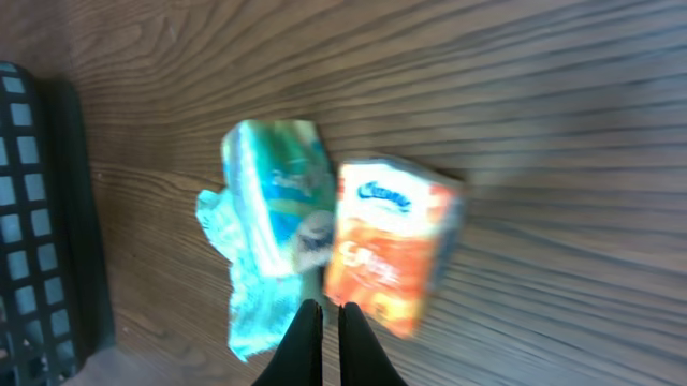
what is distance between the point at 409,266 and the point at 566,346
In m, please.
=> 0.073 m
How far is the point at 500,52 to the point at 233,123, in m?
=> 0.169 m
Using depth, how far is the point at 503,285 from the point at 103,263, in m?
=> 0.424 m
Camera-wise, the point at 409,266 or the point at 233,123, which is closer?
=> the point at 409,266
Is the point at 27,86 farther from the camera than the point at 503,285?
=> yep
